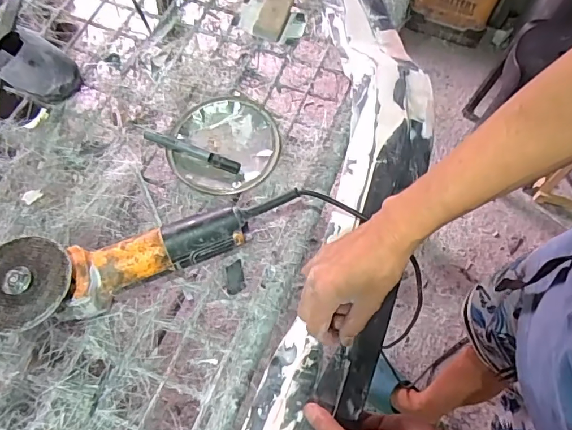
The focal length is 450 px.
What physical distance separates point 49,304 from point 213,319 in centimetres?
17.7

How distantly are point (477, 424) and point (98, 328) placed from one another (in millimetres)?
1042

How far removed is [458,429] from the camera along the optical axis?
115.8 centimetres

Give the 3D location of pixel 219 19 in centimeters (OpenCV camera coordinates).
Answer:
(-11.0, -32.1, 73.9)

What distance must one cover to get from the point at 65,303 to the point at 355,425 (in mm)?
324

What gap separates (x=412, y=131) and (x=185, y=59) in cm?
36.7

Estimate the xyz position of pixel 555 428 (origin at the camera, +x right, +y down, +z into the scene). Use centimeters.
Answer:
(28.0, 22.1, 46.6)

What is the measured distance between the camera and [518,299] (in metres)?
0.620

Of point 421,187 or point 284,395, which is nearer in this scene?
point 421,187

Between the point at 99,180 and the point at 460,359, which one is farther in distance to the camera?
the point at 460,359

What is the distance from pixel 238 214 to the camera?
0.526 metres

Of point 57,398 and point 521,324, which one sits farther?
point 521,324

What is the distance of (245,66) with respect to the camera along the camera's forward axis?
2.295ft

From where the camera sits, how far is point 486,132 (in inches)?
14.21

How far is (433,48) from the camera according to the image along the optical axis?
1.820m

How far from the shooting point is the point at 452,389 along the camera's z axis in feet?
3.030

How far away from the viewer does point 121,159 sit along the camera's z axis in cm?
62.7

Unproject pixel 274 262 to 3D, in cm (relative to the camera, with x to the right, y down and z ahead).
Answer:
(-1.4, 5.8, 55.3)

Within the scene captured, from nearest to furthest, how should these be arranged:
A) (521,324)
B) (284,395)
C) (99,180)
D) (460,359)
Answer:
(284,395)
(521,324)
(99,180)
(460,359)

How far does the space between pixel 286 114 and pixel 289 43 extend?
0.136 meters

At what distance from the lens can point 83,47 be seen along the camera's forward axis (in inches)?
28.09

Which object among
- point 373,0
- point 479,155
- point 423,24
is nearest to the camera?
point 479,155

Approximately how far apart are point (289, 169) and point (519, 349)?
36.1 centimetres
